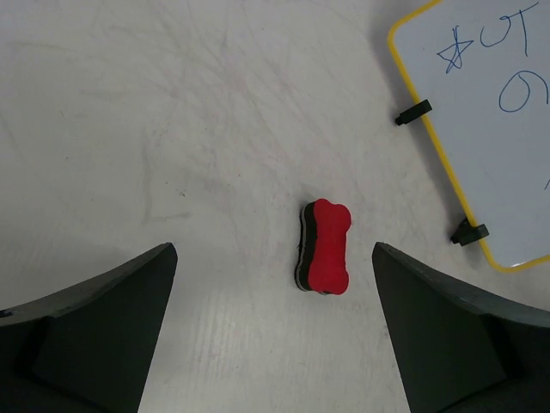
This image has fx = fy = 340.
Confirm or deny: the small red eraser is wider than 0.087m. (yes/no)
No
Of the two, the small red eraser and the board, which one is farther back? Reply in plain English.
For the small red eraser versus the board, the deeper object is the board.
